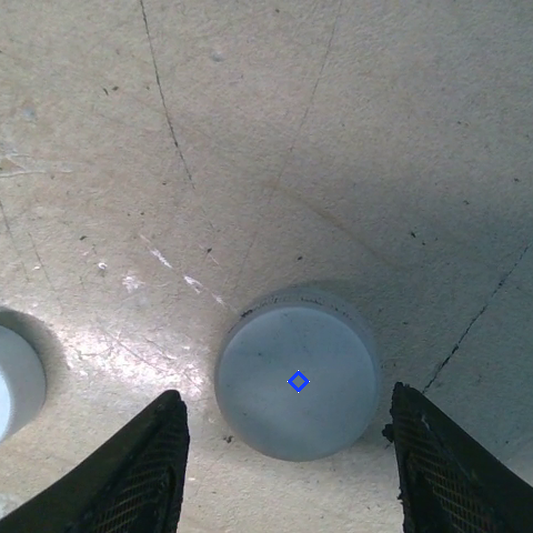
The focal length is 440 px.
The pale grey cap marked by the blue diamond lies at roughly 3.9 in from the camera.
